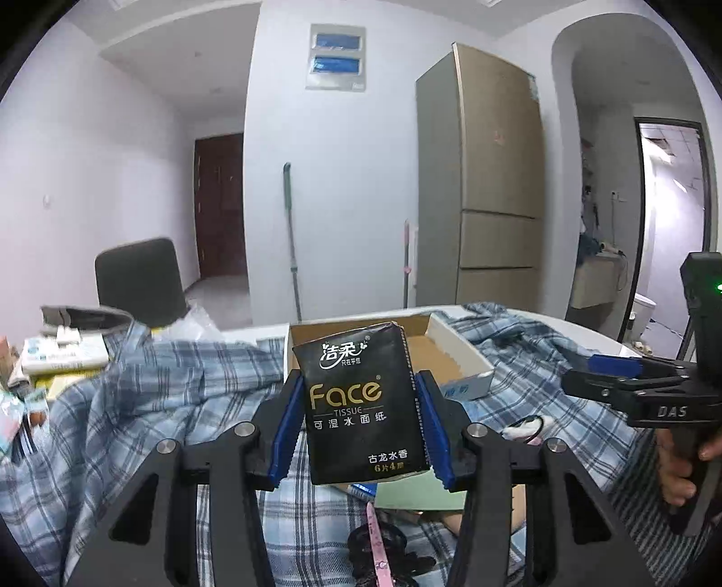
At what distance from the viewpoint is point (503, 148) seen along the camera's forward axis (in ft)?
3.177

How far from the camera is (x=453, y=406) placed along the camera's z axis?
8.6 cm

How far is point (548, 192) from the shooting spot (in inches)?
50.17

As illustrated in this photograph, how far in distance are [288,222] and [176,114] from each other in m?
2.912

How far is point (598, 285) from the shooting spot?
1.495 m

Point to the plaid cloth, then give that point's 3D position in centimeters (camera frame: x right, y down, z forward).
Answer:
[148, 406], at (-24.3, 11.7, 23.3)

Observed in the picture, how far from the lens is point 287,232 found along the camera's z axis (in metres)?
1.374

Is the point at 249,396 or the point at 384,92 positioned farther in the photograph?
the point at 384,92

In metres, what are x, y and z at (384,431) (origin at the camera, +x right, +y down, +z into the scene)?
(0.009, 0.047, 0.096)

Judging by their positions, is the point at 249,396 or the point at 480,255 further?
the point at 480,255

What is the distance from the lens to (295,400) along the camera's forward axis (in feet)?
0.308

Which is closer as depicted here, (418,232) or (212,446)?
(212,446)

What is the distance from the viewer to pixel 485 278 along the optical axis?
116.2cm

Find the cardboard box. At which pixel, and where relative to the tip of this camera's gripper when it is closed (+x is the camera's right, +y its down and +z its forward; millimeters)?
(447, 357), offset (134, 46, 275)

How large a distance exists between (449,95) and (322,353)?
1331 mm

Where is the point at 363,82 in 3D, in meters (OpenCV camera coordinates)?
(0.018, -1.229, 1.176)

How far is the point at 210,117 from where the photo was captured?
287.2cm

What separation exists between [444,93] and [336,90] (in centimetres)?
58.2

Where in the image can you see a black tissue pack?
(361, 402)

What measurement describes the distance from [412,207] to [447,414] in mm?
1540
